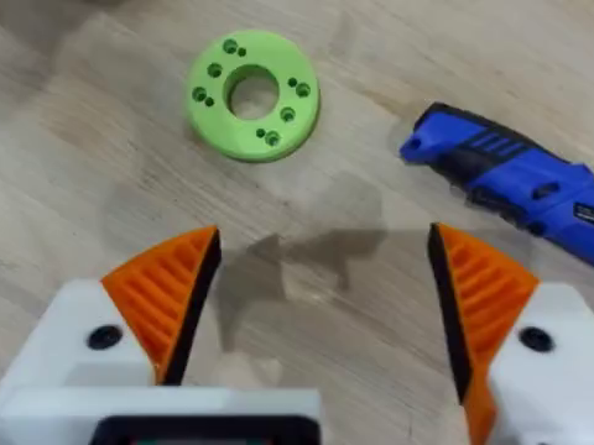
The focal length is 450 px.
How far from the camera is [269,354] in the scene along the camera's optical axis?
0.31 metres

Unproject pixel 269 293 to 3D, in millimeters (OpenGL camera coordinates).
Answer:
(-19, -49, -315)

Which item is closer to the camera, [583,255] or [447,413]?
[583,255]

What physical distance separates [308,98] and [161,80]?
4.28 inches

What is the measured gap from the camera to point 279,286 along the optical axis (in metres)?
0.32

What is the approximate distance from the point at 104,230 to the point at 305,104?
16.4 centimetres

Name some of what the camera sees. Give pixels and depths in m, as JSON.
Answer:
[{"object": "screwdriver", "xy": [547, 197], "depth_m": 0.252}, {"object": "green disc", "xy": [253, 95], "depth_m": 0.319}]

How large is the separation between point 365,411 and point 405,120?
203mm

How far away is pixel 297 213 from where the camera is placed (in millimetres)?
316

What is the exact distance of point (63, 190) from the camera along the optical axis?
323 mm

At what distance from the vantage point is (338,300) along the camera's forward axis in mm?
313

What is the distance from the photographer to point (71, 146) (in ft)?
1.06

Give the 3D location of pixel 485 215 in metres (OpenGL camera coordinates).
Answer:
(0.131, 0.005, -0.311)

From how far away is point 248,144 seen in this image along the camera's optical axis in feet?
0.98

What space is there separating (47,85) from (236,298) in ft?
0.67

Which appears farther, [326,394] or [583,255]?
[326,394]

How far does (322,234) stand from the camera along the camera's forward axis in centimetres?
31.5
